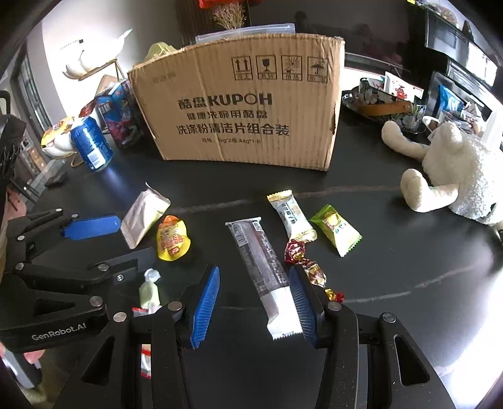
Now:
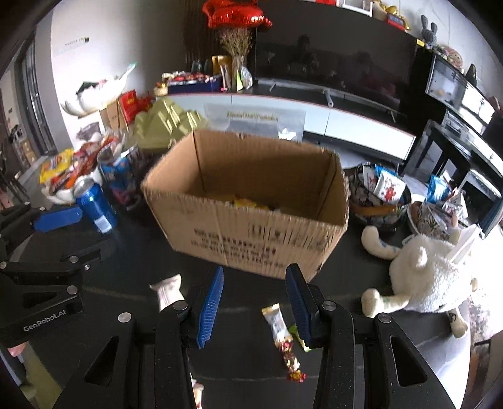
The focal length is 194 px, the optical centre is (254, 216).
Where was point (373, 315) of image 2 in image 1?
[421, 203]
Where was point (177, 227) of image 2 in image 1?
[162, 110]
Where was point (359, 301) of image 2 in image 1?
[398, 192]
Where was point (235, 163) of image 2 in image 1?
hidden
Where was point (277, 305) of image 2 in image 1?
[289, 192]
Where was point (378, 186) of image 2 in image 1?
[387, 87]
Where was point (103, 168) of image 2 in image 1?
[99, 101]
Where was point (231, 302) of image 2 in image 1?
[225, 198]
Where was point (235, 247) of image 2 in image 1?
[224, 111]
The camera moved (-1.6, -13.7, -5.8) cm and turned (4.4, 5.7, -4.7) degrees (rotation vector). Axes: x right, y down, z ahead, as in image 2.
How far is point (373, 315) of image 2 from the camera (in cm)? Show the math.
In image 1: (421, 203)
Lens distortion: too large to triangulate
Depth ~ 22.4 cm
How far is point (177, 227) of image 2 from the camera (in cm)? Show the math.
In image 1: (162, 110)
Lens distortion: too large to triangulate
Depth ~ 24.5 cm
